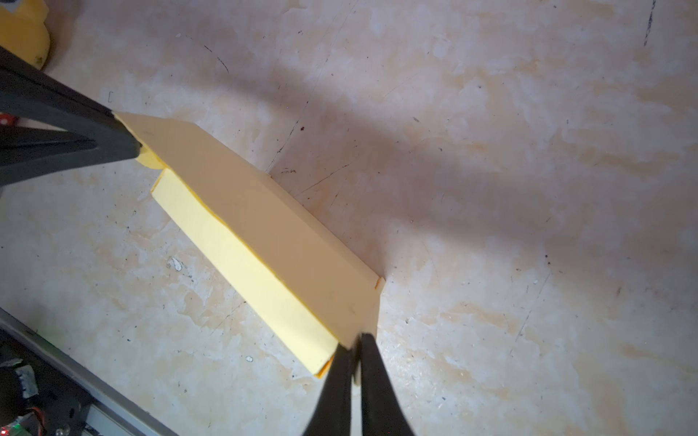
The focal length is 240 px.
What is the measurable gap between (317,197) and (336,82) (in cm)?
10.7

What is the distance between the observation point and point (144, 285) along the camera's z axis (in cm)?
27.9

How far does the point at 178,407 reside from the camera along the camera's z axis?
0.857 feet

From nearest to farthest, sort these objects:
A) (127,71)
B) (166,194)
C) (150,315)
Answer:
(166,194) → (150,315) → (127,71)

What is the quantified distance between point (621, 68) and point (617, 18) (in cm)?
3.8

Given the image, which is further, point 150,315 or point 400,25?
point 150,315

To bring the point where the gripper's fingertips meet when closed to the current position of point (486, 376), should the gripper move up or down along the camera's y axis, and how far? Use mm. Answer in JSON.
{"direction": "down", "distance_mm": 75}

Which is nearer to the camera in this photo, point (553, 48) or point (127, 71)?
point (553, 48)

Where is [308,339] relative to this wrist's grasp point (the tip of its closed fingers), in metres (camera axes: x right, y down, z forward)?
(-0.022, 0.011, 0.032)

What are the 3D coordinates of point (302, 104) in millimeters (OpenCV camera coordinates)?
(-51, -102, 246)

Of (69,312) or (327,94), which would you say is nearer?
(327,94)

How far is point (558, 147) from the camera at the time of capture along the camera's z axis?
19.5 centimetres

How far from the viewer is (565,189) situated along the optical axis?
0.632 feet

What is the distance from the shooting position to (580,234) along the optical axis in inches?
7.44

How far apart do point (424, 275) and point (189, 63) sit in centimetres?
33.4

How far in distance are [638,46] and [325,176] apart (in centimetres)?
26.5

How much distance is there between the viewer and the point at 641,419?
17.6 cm

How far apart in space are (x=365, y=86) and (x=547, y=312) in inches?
9.30

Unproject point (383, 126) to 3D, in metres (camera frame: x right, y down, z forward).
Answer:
(0.028, -0.074, 0.227)

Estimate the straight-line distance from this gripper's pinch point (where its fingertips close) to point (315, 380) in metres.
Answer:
0.171

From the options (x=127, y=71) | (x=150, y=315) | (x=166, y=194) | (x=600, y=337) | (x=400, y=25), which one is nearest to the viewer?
(x=166, y=194)

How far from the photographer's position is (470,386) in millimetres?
201

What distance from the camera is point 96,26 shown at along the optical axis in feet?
1.036

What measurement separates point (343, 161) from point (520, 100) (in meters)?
0.156

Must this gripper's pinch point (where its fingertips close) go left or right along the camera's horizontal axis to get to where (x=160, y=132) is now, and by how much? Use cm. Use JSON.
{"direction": "left", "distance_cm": 10.8}

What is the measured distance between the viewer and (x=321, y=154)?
0.239 metres

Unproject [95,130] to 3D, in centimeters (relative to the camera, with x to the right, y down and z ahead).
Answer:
(-12.4, -3.6, 11.7)
